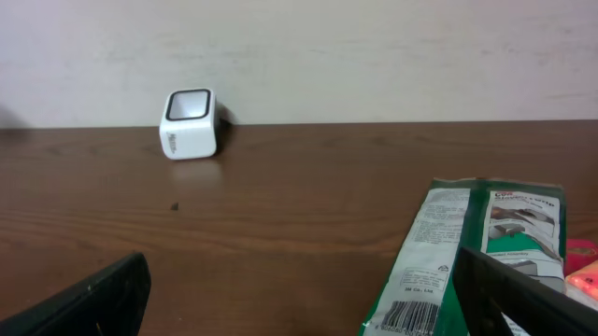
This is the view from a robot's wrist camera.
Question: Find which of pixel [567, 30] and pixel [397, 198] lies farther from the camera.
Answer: pixel [567, 30]

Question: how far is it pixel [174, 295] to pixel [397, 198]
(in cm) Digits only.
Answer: 28.0

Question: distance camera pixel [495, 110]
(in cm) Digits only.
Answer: 57.9

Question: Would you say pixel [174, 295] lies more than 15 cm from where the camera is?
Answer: yes

